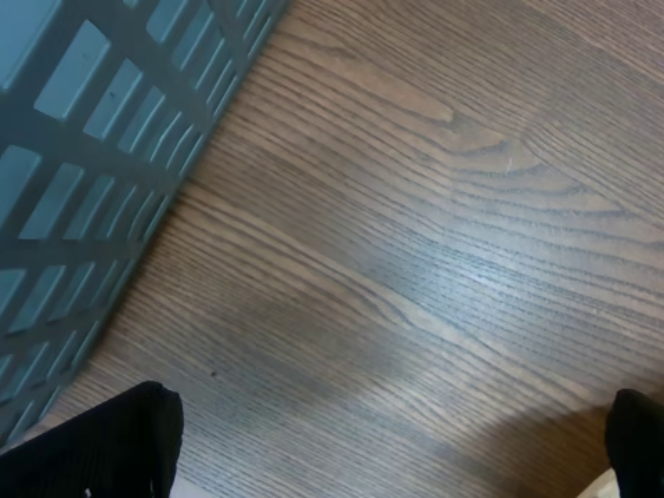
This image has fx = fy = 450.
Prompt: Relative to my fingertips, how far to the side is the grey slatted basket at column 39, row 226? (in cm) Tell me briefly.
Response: For the grey slatted basket at column 39, row 226: 11.4 centimeters left.

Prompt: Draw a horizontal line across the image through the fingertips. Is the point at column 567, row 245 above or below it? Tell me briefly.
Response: In the image, the point at column 567, row 245 is above the fingertips.

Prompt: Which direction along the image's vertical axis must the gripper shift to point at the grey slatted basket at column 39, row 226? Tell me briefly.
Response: Needs to go up.

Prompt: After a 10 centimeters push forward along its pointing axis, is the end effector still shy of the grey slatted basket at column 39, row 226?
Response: No

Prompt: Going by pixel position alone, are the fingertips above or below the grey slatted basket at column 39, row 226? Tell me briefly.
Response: The fingertips appear below the grey slatted basket at column 39, row 226 in the image.

